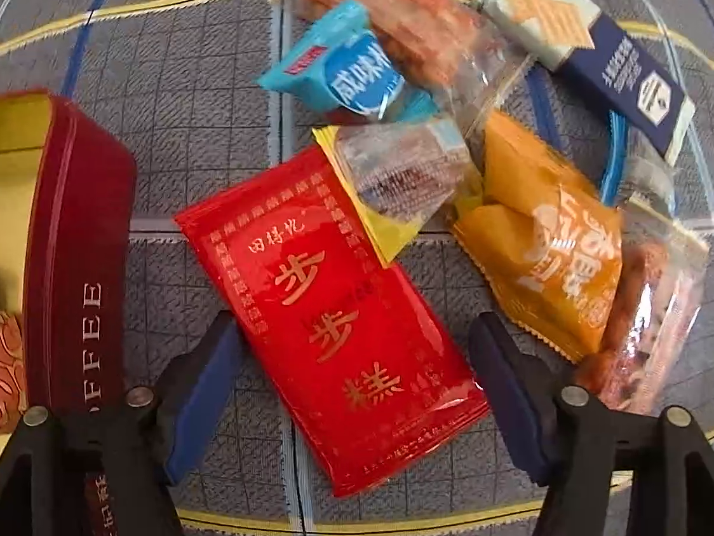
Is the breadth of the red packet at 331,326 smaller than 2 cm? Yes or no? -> No.
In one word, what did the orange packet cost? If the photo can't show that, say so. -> Unknown
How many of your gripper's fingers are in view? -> Two fingers
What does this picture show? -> Your two dark gripper fingers are on either side of a red packet with gold Chinese writing, with other wrapped snacks and a dark red box lying around it on a grey checked cloth.
